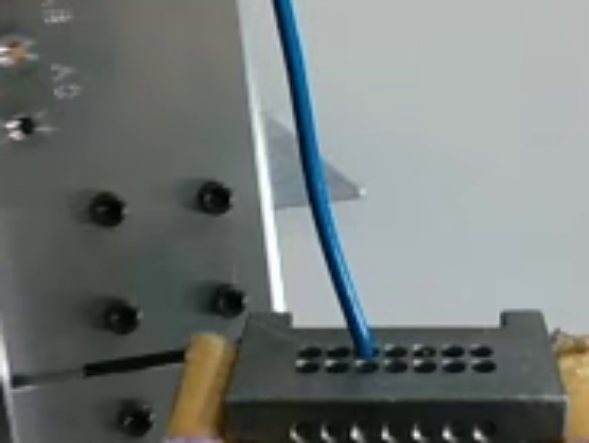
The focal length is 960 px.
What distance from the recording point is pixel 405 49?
28.4 centimetres

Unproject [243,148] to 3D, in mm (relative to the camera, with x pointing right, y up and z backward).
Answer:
(-15, 21, -281)

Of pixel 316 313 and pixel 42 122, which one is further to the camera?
pixel 316 313

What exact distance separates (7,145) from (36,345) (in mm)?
57

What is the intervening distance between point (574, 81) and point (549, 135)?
0.061 feet

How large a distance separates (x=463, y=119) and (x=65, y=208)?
4.68 inches

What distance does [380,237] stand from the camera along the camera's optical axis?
0.948 feet

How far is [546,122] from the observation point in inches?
11.44

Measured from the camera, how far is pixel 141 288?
0.922 feet

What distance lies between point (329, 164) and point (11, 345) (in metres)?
0.104

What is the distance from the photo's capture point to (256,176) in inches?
11.13

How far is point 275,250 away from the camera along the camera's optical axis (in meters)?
0.287

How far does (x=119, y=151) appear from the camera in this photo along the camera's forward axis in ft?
0.910

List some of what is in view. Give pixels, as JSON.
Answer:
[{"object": "blue cable", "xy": [304, 94]}, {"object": "connector", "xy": [393, 399]}]

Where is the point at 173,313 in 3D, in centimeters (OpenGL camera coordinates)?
(-3.5, -2.7, -28.3)

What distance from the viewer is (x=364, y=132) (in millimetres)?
285
